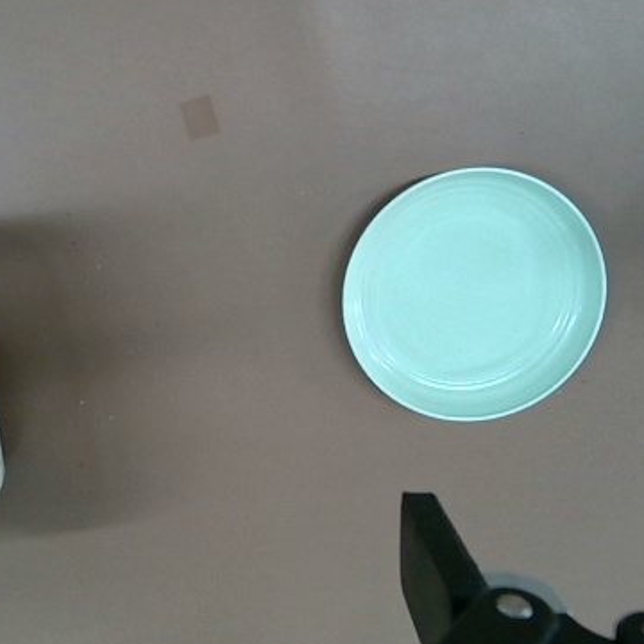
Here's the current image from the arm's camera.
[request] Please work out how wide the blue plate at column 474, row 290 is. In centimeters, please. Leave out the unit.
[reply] 19.9
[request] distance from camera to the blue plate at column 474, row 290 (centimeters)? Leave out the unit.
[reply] 54.0
